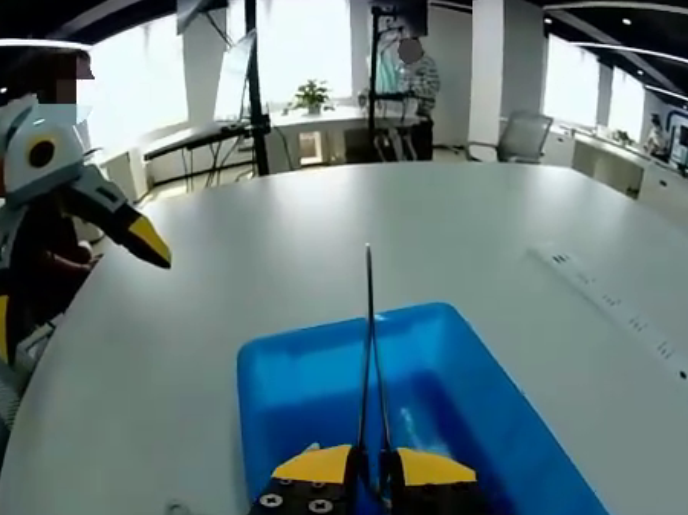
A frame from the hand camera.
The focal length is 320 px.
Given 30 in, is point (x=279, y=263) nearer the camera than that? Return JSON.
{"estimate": true}
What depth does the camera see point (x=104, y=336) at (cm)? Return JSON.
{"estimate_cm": 24.6}
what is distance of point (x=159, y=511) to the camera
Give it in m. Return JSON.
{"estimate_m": 0.114}
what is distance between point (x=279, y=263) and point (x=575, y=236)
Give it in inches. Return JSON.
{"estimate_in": 15.8}
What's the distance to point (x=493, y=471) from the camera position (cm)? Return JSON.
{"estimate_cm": 12.5}
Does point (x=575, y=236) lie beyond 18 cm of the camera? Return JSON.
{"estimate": true}
